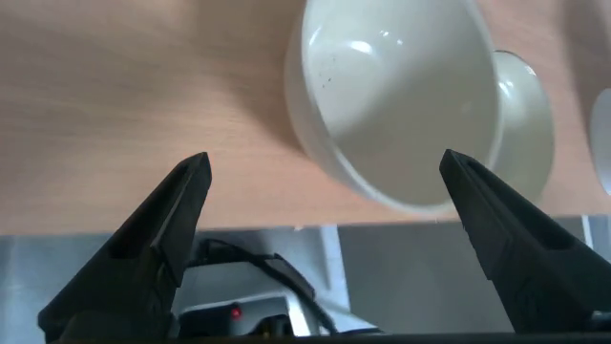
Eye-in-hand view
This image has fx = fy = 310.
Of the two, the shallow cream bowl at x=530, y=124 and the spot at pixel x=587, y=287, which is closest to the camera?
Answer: The spot at pixel x=587, y=287
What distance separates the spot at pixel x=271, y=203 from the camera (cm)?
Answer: 24.2 cm
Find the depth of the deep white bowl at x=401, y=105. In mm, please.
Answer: 256 mm
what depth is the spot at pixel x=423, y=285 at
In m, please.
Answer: 0.692 m
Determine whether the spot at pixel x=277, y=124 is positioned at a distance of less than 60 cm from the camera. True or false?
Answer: True
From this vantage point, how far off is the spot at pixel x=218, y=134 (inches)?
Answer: 9.2 in
